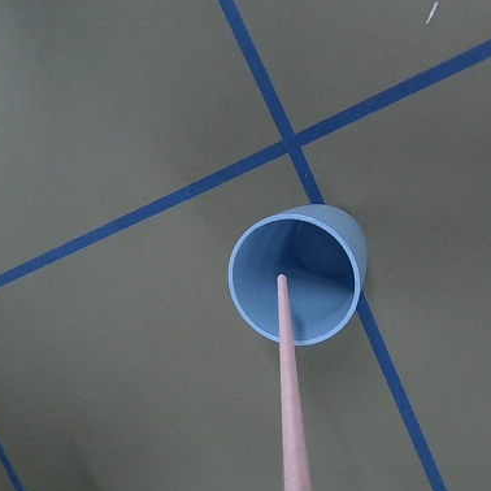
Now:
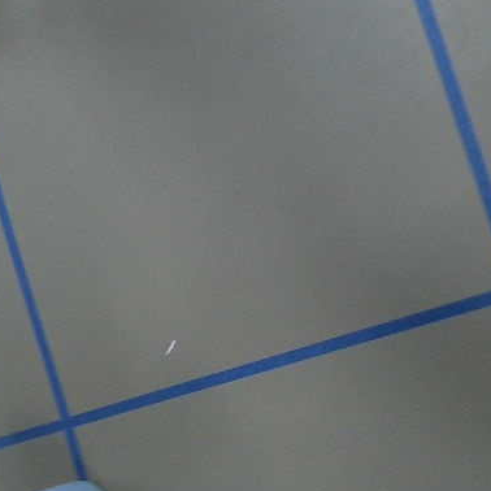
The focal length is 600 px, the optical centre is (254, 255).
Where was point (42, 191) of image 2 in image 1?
out of view
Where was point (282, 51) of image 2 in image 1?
out of view
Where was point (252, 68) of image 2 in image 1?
out of view
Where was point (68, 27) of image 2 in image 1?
out of view
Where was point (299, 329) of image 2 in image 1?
out of view
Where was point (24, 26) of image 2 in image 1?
out of view
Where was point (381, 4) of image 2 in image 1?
out of view
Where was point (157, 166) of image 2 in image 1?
out of view
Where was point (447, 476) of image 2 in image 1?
out of view
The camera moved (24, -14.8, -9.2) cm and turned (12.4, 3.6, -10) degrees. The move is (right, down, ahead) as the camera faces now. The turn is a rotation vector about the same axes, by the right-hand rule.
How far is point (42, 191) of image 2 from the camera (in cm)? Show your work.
Same point in image 1: out of view, so can't triangulate
Estimated depth ≈ 52.6 cm
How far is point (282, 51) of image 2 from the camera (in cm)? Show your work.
Same point in image 1: out of view, so can't triangulate
Estimated depth ≈ 47.0 cm
